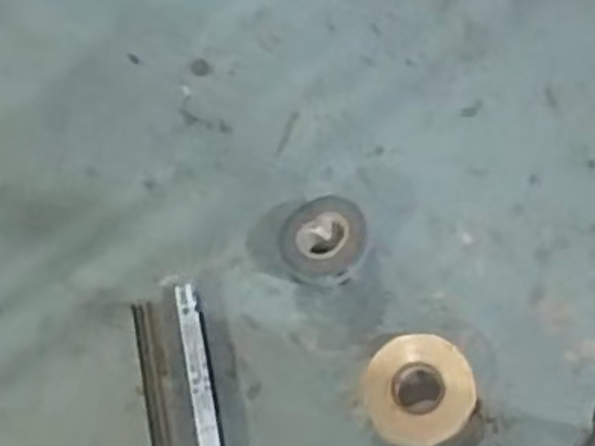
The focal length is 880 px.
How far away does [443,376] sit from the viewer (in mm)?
1400

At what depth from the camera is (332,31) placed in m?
1.718

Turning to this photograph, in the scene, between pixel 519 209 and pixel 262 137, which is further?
pixel 262 137

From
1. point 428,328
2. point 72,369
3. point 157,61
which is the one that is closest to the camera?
point 428,328

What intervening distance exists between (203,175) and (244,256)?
7.46 inches

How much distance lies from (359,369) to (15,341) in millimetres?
631

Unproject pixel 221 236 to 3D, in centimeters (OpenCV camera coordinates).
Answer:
(-13.6, 2.6, 161.1)

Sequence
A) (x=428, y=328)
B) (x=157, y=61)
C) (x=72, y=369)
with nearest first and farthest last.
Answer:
1. (x=428, y=328)
2. (x=72, y=369)
3. (x=157, y=61)

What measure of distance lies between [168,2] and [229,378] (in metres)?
0.795

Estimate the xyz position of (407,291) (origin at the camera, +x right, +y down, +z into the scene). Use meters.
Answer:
(0.189, 0.118, 1.492)

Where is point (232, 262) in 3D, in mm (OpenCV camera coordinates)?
(-115, 72, 1583)

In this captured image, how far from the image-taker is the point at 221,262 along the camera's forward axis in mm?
1585

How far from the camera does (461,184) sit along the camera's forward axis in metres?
1.532

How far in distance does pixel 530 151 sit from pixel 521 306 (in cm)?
28.2

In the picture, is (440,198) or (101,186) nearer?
(440,198)

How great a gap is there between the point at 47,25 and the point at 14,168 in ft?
1.025

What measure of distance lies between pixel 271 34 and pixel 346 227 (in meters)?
0.464

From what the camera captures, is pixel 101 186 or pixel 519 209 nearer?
pixel 519 209

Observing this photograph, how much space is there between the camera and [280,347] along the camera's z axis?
59.06 inches

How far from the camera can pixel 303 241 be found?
1514mm

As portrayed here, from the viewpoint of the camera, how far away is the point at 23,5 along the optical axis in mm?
1855

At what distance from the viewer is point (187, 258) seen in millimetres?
1584

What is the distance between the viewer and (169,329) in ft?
5.039
